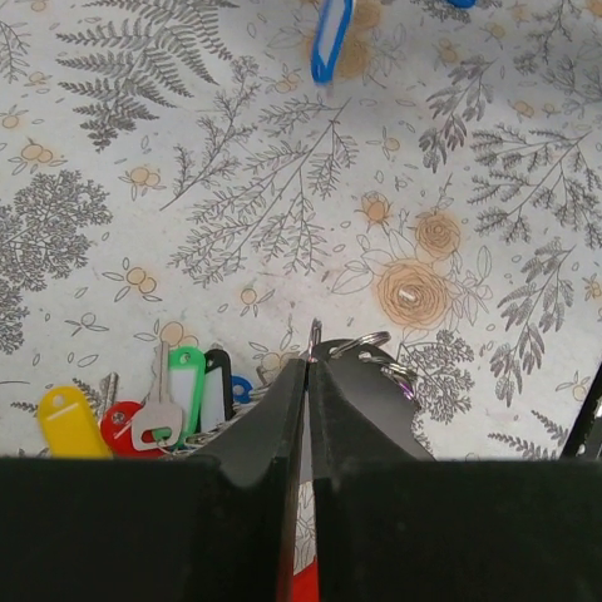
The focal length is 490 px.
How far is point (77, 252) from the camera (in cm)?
24.9
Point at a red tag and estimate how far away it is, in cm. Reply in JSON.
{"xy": [117, 423], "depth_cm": 22.2}
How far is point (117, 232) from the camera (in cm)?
25.6
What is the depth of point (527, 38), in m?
0.34
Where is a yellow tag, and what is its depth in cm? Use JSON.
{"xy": [67, 419], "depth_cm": 21.9}
